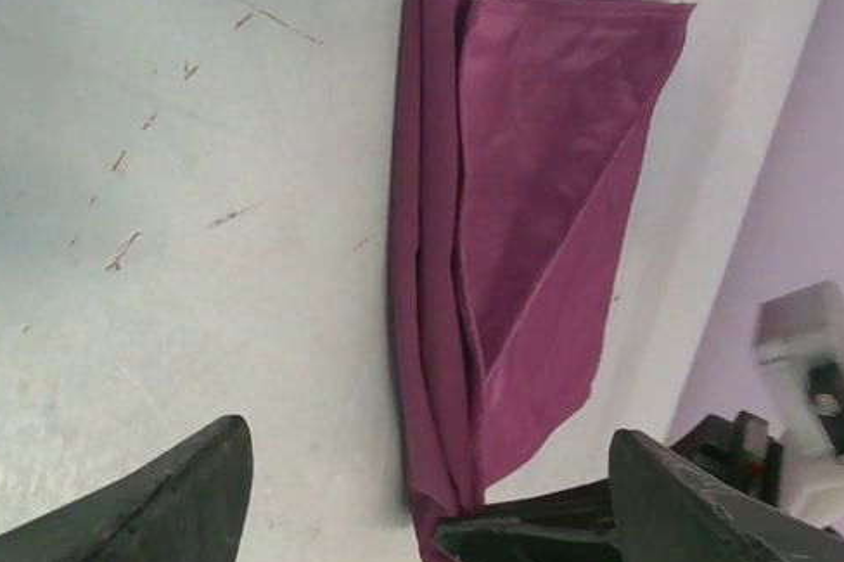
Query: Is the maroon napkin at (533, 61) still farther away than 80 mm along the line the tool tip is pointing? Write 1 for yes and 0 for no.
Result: 1
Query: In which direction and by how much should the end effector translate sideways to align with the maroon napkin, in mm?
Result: 39 mm to the right
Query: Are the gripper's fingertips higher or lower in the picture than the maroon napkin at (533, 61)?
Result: lower
